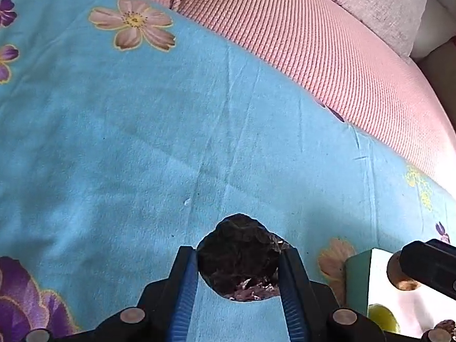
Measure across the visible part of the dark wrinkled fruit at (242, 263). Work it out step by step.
Actual span ≈ 3.1 cm
Edge pixels: (220, 295), (267, 230)
Apparent span = √((267 − 220)² + (295 − 230)²) = 80 px
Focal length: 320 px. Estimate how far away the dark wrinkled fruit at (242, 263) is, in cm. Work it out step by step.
Depth = focal length × actual span / apparent span = 320 × 3.1 / 80 = 12.4 cm
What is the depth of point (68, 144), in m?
0.188
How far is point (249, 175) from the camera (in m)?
0.258
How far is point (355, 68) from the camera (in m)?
0.474
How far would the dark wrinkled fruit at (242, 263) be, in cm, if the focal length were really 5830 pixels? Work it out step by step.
Depth = focal length × actual span / apparent span = 5830 × 3.1 / 80 = 225.9 cm
